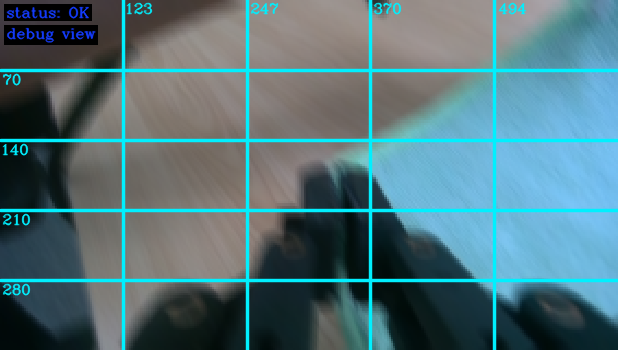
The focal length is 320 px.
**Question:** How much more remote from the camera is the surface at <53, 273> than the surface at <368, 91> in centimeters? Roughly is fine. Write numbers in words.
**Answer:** sixty-seven centimetres

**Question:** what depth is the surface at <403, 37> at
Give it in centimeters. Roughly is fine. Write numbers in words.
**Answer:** twenty-eight centimetres

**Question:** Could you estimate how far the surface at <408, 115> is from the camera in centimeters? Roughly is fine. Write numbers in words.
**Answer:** twenty-one centimetres

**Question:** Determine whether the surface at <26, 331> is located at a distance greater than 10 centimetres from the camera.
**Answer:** yes

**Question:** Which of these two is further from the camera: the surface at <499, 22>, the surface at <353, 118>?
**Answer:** the surface at <499, 22>

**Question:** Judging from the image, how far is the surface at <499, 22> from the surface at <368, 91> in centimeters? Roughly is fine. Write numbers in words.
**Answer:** fifteen centimetres

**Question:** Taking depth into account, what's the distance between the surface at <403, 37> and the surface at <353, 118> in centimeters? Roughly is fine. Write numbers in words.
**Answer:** twelve centimetres

